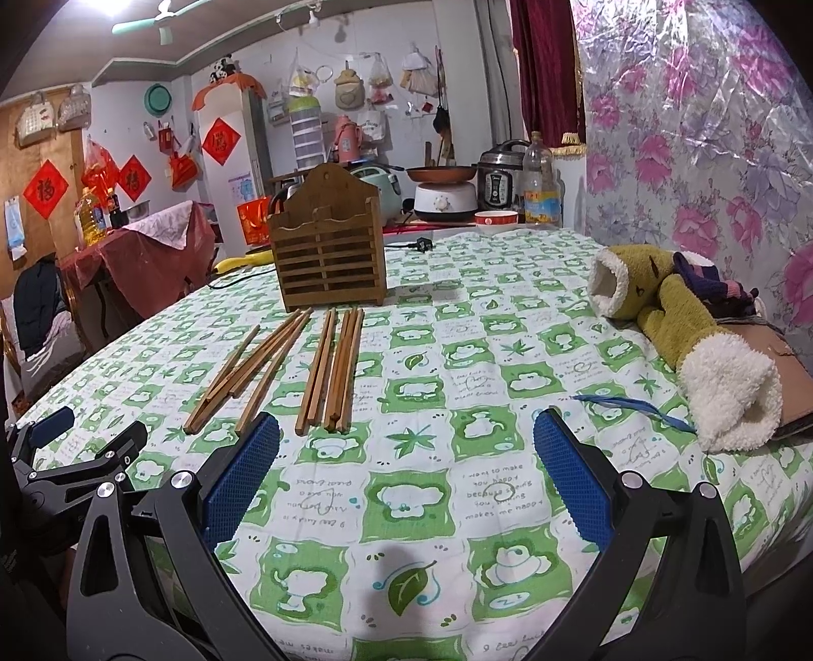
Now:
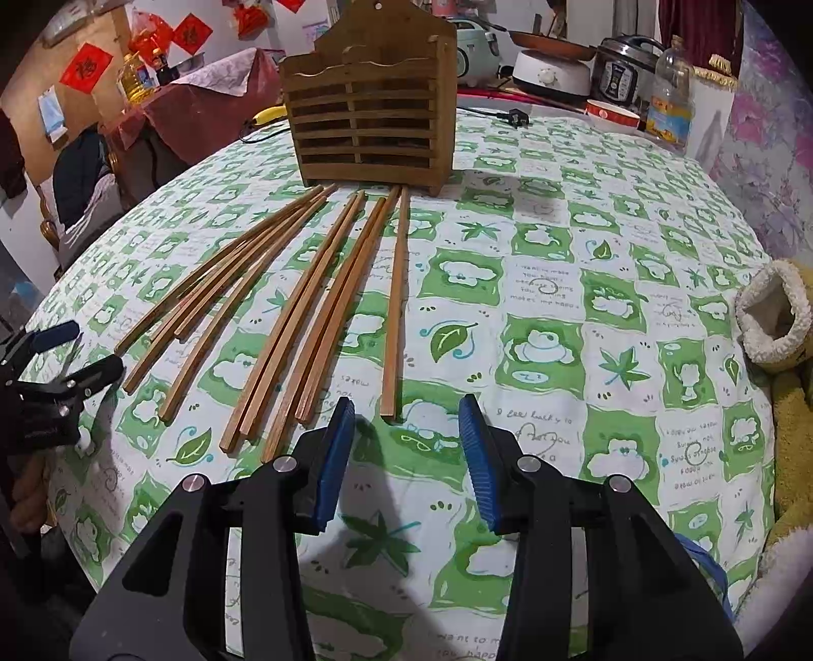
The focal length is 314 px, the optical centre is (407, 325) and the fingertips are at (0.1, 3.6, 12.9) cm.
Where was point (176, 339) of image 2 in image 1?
[230, 396]
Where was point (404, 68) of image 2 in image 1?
[353, 222]
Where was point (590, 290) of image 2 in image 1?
[487, 323]
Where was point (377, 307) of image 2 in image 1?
[369, 357]
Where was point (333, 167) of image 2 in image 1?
[309, 295]
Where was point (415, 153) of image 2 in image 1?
[365, 277]
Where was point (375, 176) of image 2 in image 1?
[339, 298]
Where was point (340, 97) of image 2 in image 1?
[312, 244]
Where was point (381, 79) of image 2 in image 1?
[339, 230]
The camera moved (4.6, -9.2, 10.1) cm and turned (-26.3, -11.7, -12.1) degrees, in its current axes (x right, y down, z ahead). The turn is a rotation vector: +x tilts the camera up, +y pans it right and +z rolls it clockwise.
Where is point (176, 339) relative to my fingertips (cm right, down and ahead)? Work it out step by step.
Match in image 1: (230, 396)
Lens distortion: too large to triangulate
Depth by eye ≈ 16.1 cm
Right of the camera ≈ -14.8 cm
Down from the camera ≈ 0.9 cm
Offset = (right, down, depth) − fingertips = (-14.8, 0.9, 16.1) − (0.1, 3.6, 12.9) = (-14.9, -2.7, 3.2) cm
Is that point where the fingertips would close? no
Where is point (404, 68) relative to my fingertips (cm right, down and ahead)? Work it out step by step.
Match in image 1: (353, 222)
Lens distortion: noticeable, but triangulation still works here
With the camera's turn undone = (353, 222) rotated by (26.3, 11.7, 12.1) degrees = (460, 14)
Parallax in x = 460 − 404 = 56 px
Pixels from centre = 460 − 407 = 53 px
Depth = (focal length × move right − pixels from centre × move ahead) / parallax = (314 × 4.6 − 53 × 10.1) / 56 = (1444.4 − 535.3) / 56 = 909.1 / 56 = 16.2 cm
Right of the camera ≈ -0.2 cm
Down from the camera ≈ -17.8 cm
Offset = (right, down, depth) − fingertips = (-0.2, -17.8, 16.2) − (0.1, 3.6, 12.9) = (-0.3, -21.4, 3.3) cm
Is that point where the fingertips would close? no
